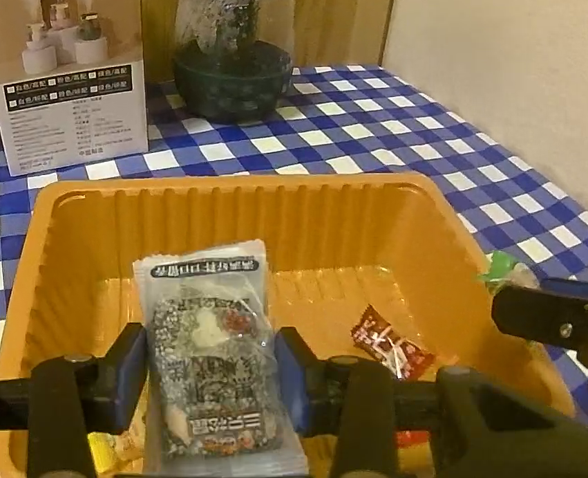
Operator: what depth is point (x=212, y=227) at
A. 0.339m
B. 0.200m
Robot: A
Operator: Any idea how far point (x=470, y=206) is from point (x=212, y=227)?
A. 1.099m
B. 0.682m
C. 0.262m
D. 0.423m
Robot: C
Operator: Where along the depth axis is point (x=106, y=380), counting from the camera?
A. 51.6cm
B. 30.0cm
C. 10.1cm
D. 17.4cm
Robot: C
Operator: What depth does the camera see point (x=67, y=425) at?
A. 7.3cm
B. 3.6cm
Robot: A
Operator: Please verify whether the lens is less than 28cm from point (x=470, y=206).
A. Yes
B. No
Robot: B
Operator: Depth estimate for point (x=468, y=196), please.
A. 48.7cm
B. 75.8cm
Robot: A
